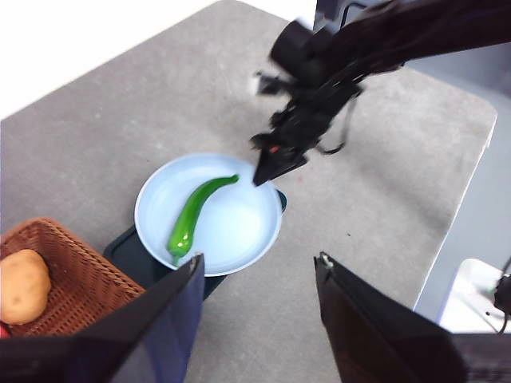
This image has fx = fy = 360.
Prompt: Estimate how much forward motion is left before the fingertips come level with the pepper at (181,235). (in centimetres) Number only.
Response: 33.1

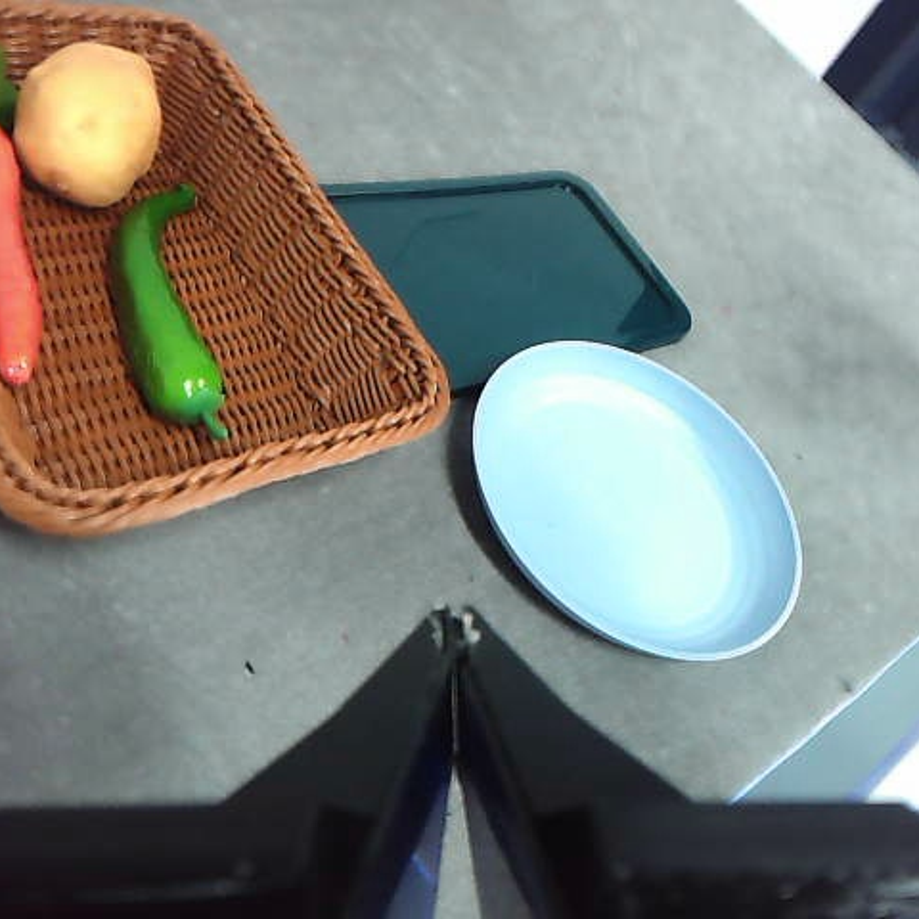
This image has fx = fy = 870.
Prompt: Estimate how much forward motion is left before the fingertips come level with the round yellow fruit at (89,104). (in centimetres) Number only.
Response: 31.9

